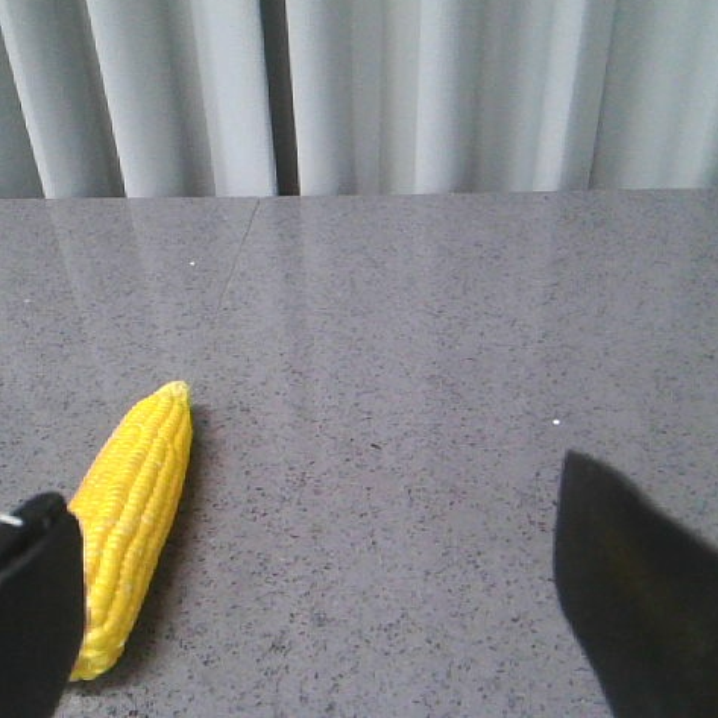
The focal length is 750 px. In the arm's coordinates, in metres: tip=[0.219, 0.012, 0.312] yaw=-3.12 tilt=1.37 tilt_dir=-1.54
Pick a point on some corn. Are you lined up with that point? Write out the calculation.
Corn: pixel (123, 504)
Going straight down, the gripper lands: below the image
Error right in the image ≈ -0.101 m
Error up in the image ≈ 0.164 m
Image right, in the arm's axes = (cos(yaw), sin(yaw)) = (cos(-3.12), sin(-3.12)) = (-1.000, -0.022)
Image up, in the arm's axes = (-sin(yaw), cos(yaw)) = (0.022, -1.000)
Move = error right × image right + error up × image up = -0.101 × (-1.000, -0.022) + 0.164 × (0.022, -1.000) = (0.105, -0.162) m
Target = tip + move = (0.219, 0.012) + (0.105, -0.162) = (0.324, -0.150) m
Distance to move = √(0.105² + (-0.162)²) = 0.193 m
Lined up (within 0.02 m)? 0.193 ≥ 0.02, so no
